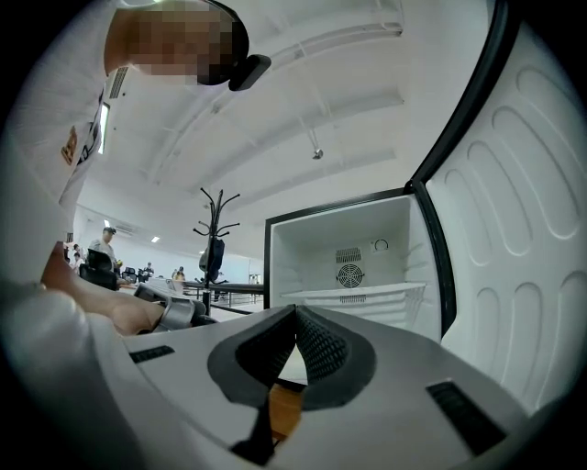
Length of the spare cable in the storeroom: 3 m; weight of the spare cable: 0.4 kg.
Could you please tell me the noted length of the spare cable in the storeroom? The noted length of the spare cable is 3 m.
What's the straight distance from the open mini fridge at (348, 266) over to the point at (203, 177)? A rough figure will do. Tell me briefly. The distance from the open mini fridge at (348, 266) to the point at (203, 177) is 4.2 m.
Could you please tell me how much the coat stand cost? I'm sorry, but the photo doesn't show what the coat stand cost.
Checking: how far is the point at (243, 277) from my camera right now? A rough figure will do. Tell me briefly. The point at (243, 277) appears at a camera distance of 6.1 m.
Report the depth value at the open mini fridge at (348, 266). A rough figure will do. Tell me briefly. The z-distance from the camera to the open mini fridge at (348, 266) is 0.5 m.
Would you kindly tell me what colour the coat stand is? The coat stand is black.
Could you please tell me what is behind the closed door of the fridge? Actually, the fridge door is open rather than closed.
